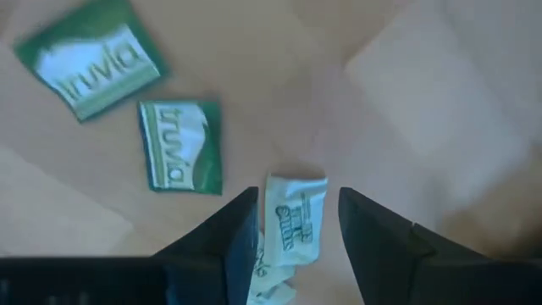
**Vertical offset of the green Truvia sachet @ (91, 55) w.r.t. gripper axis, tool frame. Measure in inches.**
Up 2.1 in

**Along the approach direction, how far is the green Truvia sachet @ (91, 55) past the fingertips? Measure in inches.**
1.1 in

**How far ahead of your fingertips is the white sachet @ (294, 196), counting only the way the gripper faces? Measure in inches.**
1.6 in

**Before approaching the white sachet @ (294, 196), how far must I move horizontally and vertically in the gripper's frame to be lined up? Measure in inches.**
Right 0.1 in, down 0.9 in

